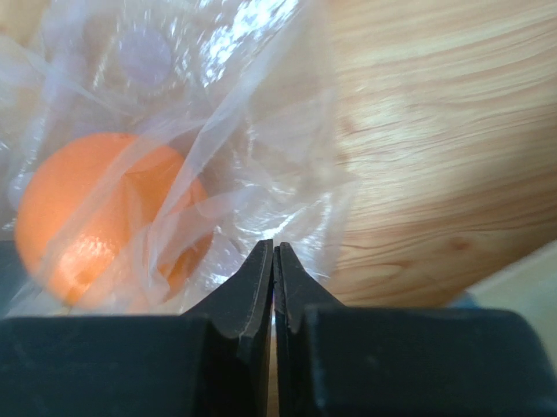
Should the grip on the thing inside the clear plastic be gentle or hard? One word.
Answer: Gentle
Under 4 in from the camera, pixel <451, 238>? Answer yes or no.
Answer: no
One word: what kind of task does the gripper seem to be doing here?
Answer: Picking
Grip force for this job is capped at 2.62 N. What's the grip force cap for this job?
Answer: The grip force cap is 2.62 N.
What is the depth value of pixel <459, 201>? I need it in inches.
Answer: approximately 7.1 in
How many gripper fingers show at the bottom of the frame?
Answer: There are two gripper fingers.
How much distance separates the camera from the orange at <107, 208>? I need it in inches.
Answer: approximately 5.9 in
